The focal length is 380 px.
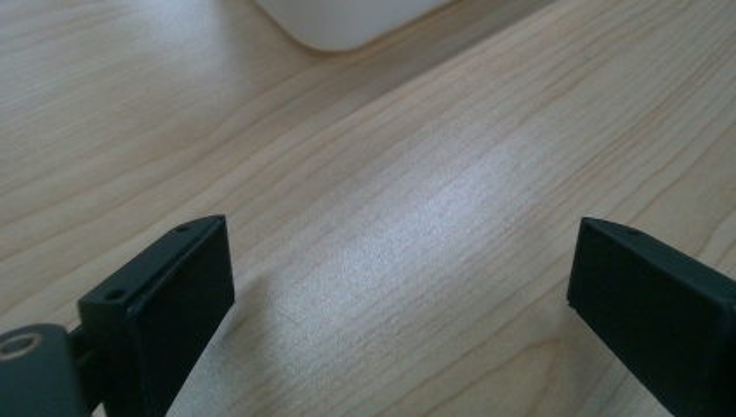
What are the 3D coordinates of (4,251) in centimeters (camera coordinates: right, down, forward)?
(-11.4, 1.3, 11.8)

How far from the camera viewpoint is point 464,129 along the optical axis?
138 millimetres

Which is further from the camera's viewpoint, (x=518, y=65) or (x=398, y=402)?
(x=518, y=65)

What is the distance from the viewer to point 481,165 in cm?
13.0

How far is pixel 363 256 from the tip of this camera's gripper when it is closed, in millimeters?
13

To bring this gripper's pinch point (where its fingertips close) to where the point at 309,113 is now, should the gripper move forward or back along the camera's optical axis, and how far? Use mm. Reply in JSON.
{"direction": "forward", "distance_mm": 29}

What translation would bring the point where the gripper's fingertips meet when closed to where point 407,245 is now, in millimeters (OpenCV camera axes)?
(2, 4, 3)

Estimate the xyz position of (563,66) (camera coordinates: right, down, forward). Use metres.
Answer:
(0.080, -0.059, 0.154)

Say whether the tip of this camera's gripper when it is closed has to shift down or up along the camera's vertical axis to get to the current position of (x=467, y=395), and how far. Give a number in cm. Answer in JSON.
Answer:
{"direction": "down", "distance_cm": 4.0}

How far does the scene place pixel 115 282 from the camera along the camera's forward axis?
63mm

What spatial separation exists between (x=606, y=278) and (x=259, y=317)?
0.087m

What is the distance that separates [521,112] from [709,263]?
7.5cm

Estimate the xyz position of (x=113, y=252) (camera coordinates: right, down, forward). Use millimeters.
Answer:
(-80, 14, 117)

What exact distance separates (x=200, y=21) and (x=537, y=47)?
0.492 ft

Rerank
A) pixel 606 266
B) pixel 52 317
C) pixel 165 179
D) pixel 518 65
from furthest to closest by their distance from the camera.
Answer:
pixel 518 65 → pixel 165 179 → pixel 52 317 → pixel 606 266

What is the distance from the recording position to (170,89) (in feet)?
0.492

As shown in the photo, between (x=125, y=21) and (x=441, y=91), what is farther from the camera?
(x=125, y=21)

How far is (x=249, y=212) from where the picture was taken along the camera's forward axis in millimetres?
123

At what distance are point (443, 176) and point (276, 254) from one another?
61 mm

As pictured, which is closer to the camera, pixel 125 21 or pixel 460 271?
pixel 460 271

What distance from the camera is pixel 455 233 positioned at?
0.118 metres

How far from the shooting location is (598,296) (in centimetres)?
8.2

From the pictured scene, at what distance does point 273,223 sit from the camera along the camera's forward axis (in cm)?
12.1

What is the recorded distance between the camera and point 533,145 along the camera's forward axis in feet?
0.442

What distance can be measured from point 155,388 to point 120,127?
4.48 inches

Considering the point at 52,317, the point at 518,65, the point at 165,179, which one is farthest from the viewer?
the point at 518,65

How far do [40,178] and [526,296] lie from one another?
0.543 ft
